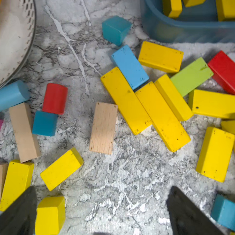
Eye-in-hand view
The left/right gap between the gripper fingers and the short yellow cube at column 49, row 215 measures 2.4 inches to the left.
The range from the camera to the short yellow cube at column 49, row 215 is 7.7 inches.
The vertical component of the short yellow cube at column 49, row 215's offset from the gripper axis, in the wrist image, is 4.5 inches down.
